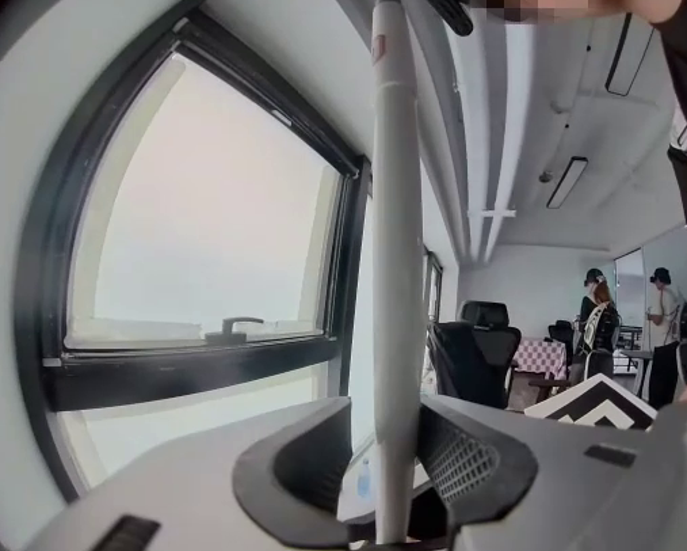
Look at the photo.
(1) Work out how far the point at 399,281 is from pixel 457,352. (in cm) Just the number.
Solution: 106.7
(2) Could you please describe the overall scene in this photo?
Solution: This is a wide-angle, distorted view of a bright indoor room that looks like an office or workspace, with a large dark-framed window on the left. A white pole-like object stands upright between the dark jaws of a gripper in the foreground. Farther back there are dark office chairs, a pink and white checkered cloth, a black and white patterned panel and people wearing dark caps.
(3) I need to know which is nearer the camera, pixel 541,238 or the point at 399,281.
Solution: point at 399,281
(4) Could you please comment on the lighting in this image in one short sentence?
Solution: Bright daylight comes through the window, leaving the view outside washed out.
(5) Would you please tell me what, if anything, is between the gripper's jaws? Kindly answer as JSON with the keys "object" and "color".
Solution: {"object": "upright pole-like cylinder", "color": "white"}
